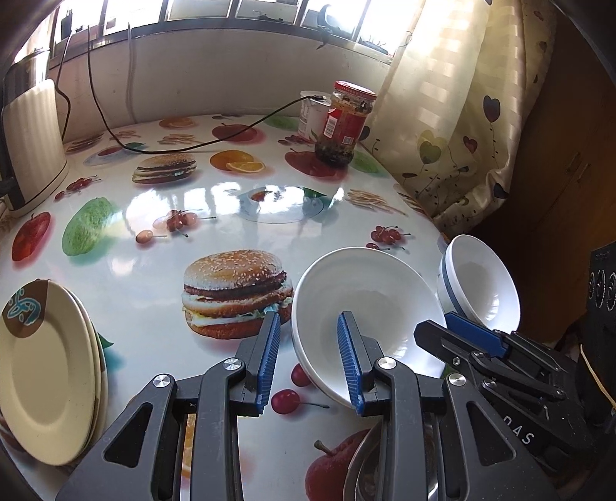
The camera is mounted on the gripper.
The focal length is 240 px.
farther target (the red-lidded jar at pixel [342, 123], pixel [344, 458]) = The red-lidded jar at pixel [342, 123].
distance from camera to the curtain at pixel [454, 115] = 34.9 cm.
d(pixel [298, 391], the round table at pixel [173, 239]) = 17.7 cm.
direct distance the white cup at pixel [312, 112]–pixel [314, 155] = 8.1 cm.
